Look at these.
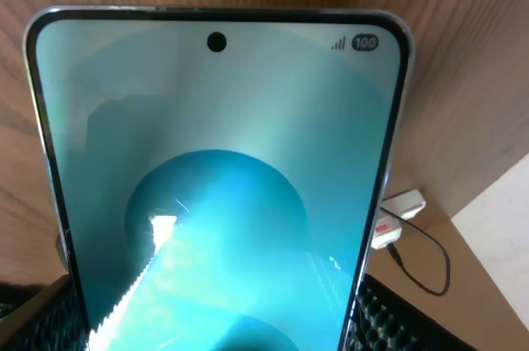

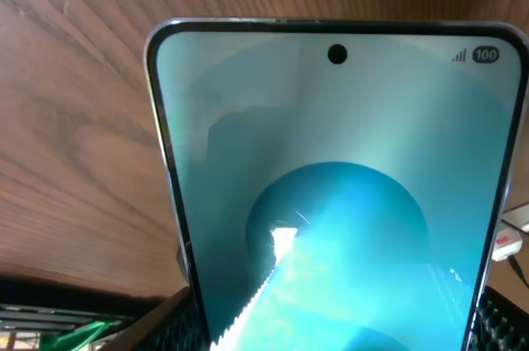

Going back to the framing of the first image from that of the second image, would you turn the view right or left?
right
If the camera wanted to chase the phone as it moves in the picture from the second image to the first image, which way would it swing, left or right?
left
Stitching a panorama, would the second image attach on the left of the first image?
yes
